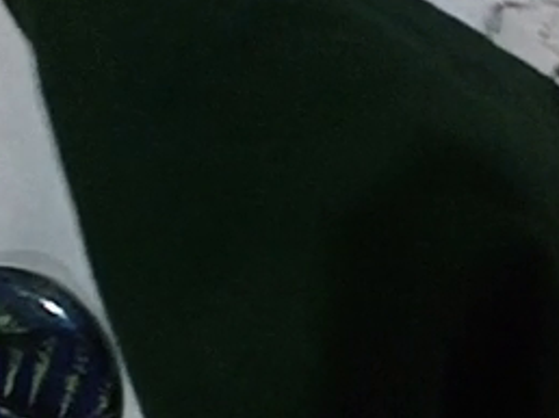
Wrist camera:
**Question:** More than 20 cm between the camera and the spot at pixel (295,243)? Write 1 for yes and 0 for no.
**Answer:** 0

**Question:** Measure how far the spot at pixel (384,412) and the spot at pixel (367,157) are from each other. Tell me briefly.
**Answer:** distance from the spot at pixel (384,412) to the spot at pixel (367,157) is roughly 4 cm

**Question:** Does the spot at pixel (384,412) sit beyond the 15 cm mark from the camera? Write 1 for yes and 0 for no.
**Answer:** 0

**Question:** Please report the distance between the lens and the spot at pixel (386,161). Tell me briefly.
**Answer:** From the viewpoint of this photo, the spot at pixel (386,161) is 11 cm away.

